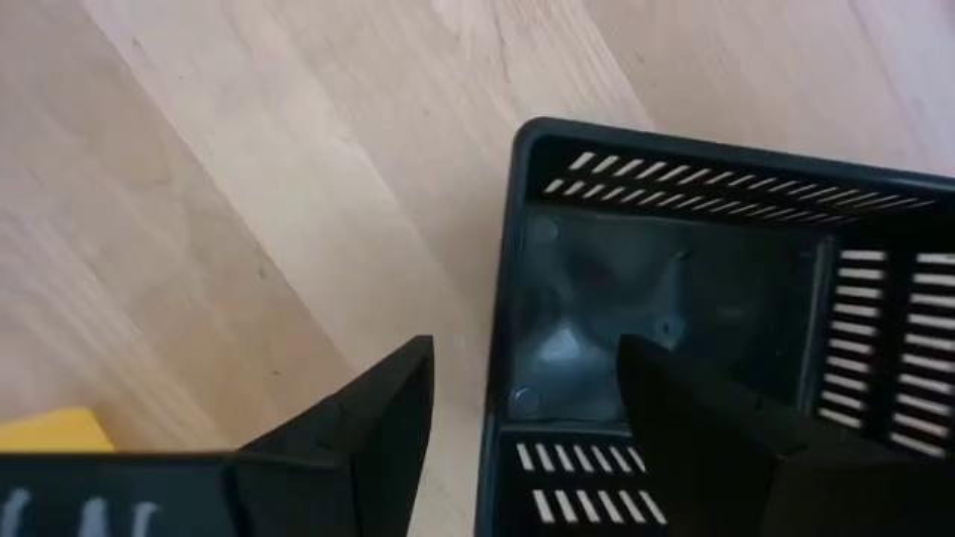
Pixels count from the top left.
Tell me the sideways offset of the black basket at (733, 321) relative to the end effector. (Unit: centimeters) right 8.5cm
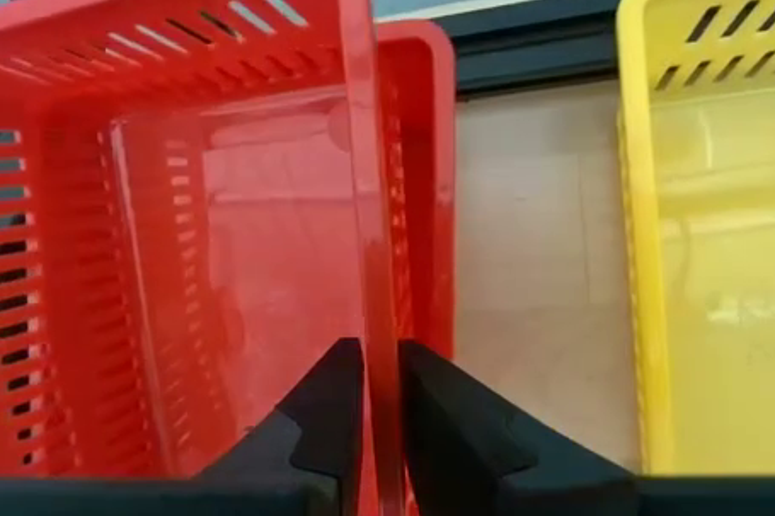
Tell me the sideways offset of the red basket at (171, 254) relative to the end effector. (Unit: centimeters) left 6.1cm
